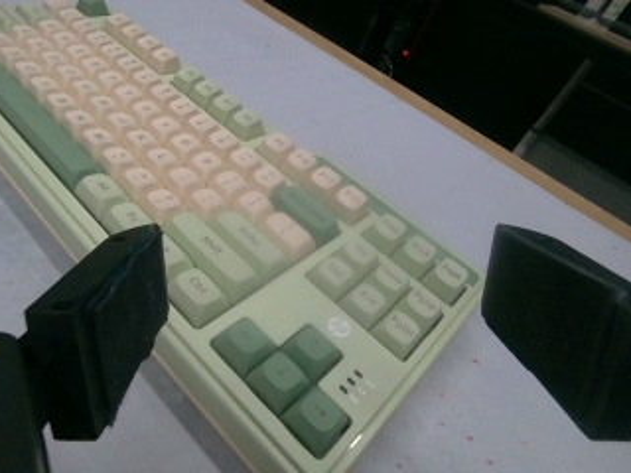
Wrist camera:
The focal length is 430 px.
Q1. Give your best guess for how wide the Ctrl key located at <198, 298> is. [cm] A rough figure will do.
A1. 2 centimeters

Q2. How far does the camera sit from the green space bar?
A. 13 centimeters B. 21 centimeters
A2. B.

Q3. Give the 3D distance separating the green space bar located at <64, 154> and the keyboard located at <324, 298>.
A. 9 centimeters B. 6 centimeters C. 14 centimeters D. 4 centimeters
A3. C.

